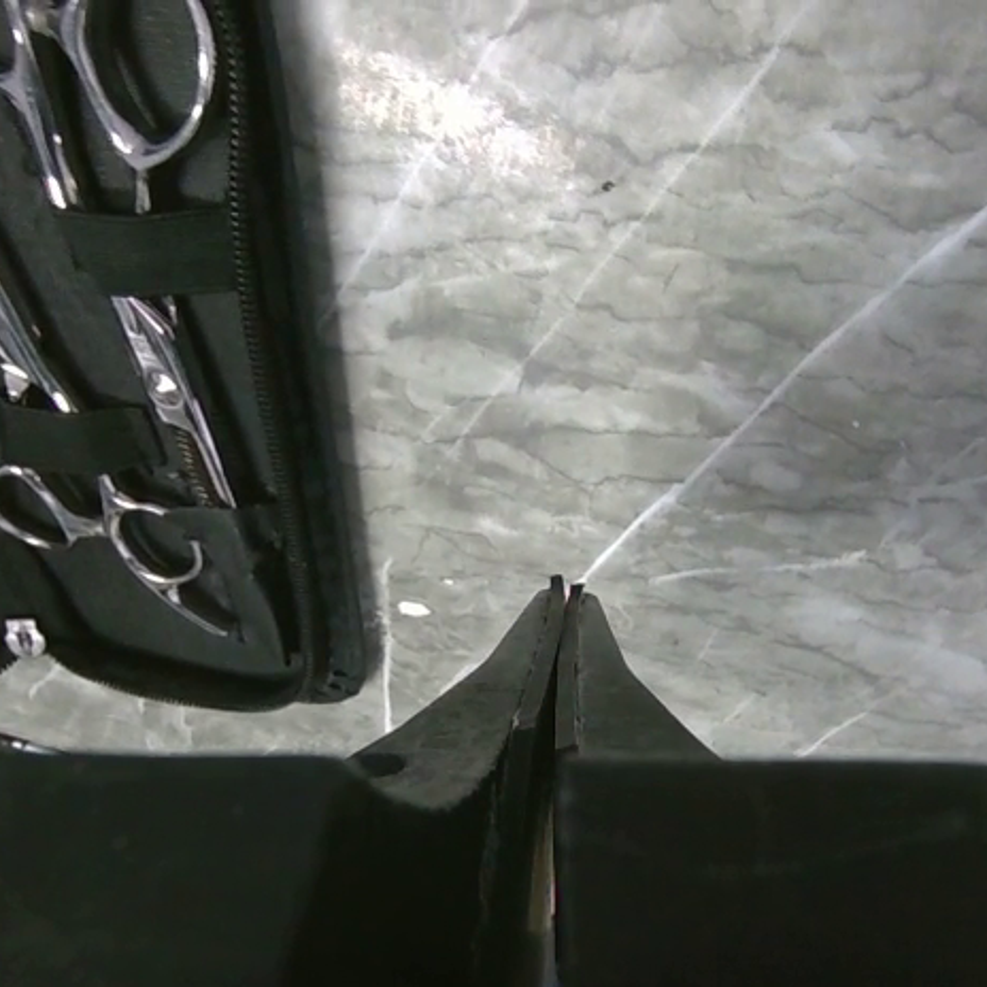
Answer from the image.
**Question:** Ignore everything else; how wide is the black strap at (158, 254)? In centimeters, please. Tell me briefly.
**Answer:** 1.5 cm wide.

**Question:** What is the distance between the camera and the black strap at (158, 254)? In centimeters, please. Tell me briefly.
**Answer:** 15.0 cm, roughly.

